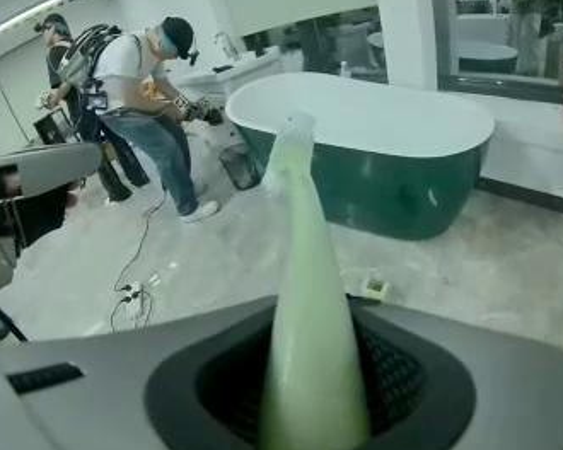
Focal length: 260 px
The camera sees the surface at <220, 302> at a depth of 1.22 m.
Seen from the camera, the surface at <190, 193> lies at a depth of 1.68 m.
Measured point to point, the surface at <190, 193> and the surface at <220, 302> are 0.80 m apart.
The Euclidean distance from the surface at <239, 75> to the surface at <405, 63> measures 1.00 m.
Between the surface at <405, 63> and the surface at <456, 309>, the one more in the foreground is the surface at <456, 309>.
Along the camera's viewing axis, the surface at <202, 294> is 1.28 m out.
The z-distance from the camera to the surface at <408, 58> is 0.95 m.
